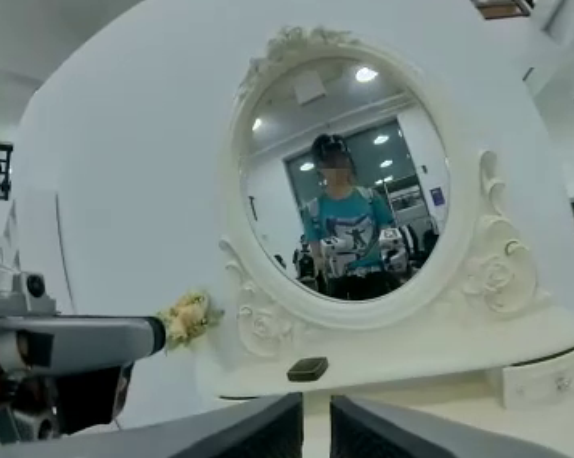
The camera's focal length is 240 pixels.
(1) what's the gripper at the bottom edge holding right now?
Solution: Nothing, its jaws look empty.
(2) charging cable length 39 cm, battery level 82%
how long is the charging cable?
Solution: The charging cable is 39 cm long.
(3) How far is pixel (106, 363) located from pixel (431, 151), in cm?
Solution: 56.4
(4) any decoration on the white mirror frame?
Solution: It has raised floral and scroll carvings.
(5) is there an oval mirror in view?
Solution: Yes, there is.
